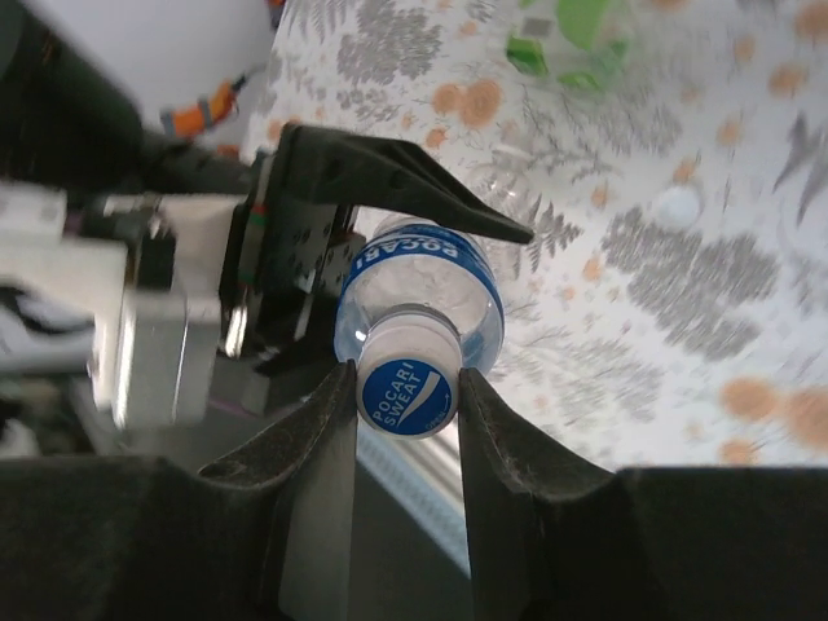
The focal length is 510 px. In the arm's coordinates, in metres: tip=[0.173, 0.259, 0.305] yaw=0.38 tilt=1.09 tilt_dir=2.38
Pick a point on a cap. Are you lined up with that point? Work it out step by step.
Cap: at (408, 383)
Going straight down, the gripper lands at: (657, 356)
Offset right in the picture ≈ 0.015 m (measured in the arm's xy plane; from this camera angle, the point appears left of the landing spot)
Offset up in the picture ≈ -0.001 m
Picture right, in the arm's axes = (cos(yaw), sin(yaw)) = (cos(0.38), sin(0.38)) = (0.929, 0.371)
Picture up, in the arm's axes = (-sin(yaw), cos(yaw)) = (-0.371, 0.929)
Move = offset right × picture right + offset up × picture up = 0.015 × (0.929, 0.371) + (-0.001) × (-0.371, 0.929) = (0.014, 0.005) m
Goal = tip + move = (0.173, 0.259) + (0.014, 0.005) = (0.187, 0.264) m
Distance to move = √(0.014² + 0.005²) = 0.015 m
Lined up (within 0.02 m)? 0.015 < 0.02, so yes
